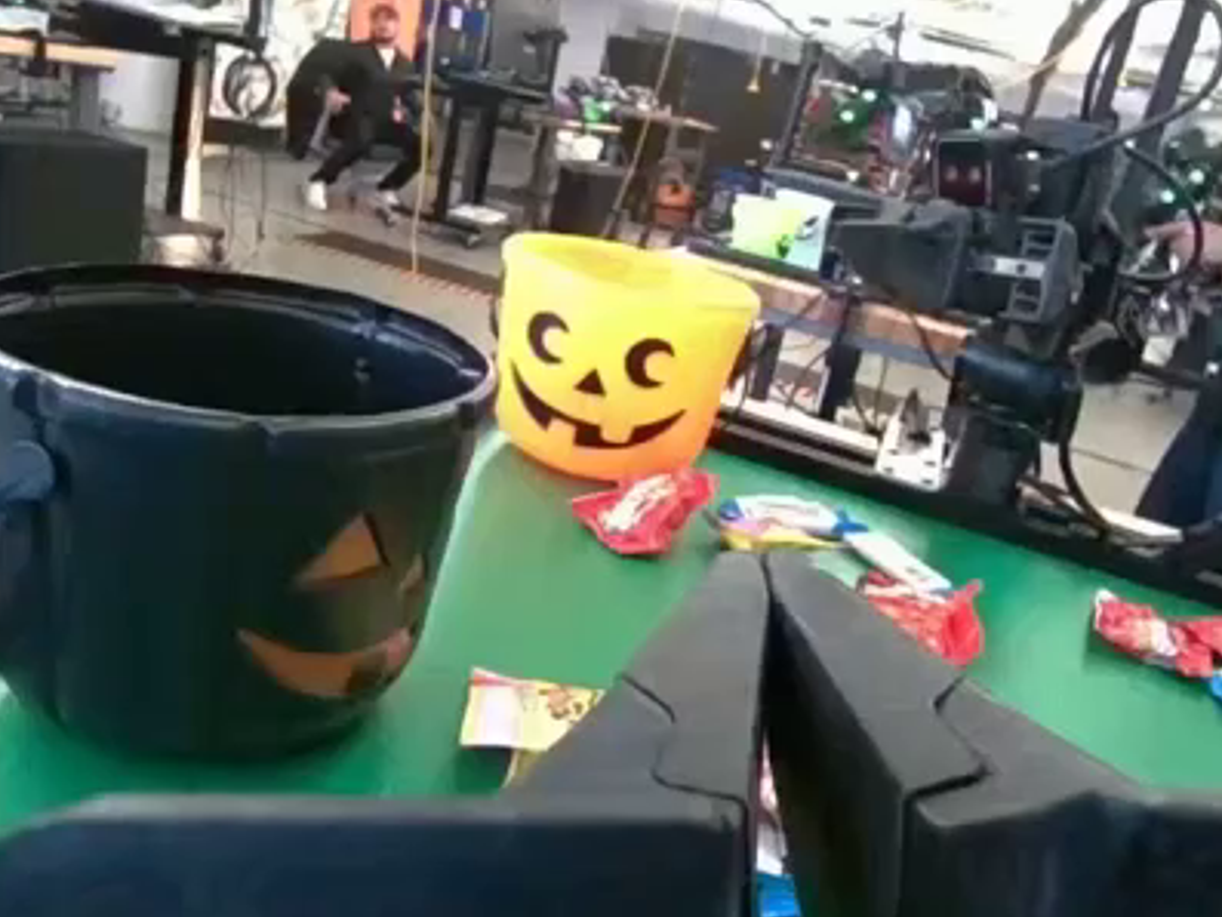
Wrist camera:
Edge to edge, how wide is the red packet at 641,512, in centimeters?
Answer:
4.5
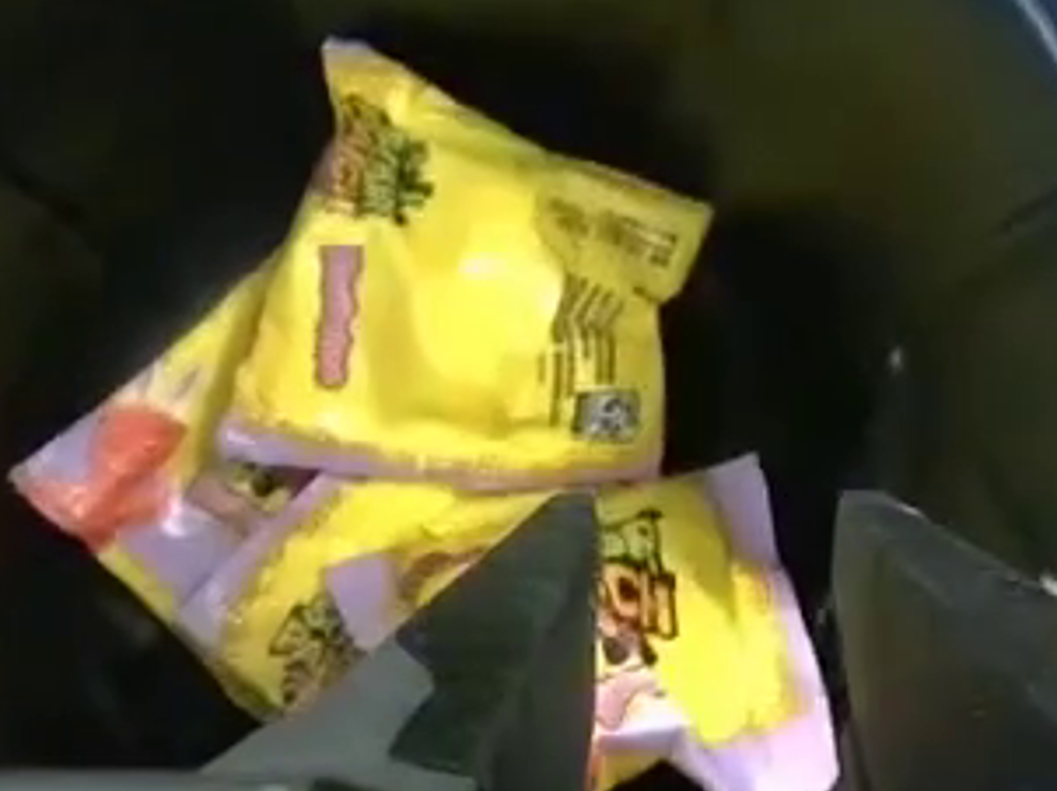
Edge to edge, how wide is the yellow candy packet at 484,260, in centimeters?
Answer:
6.8
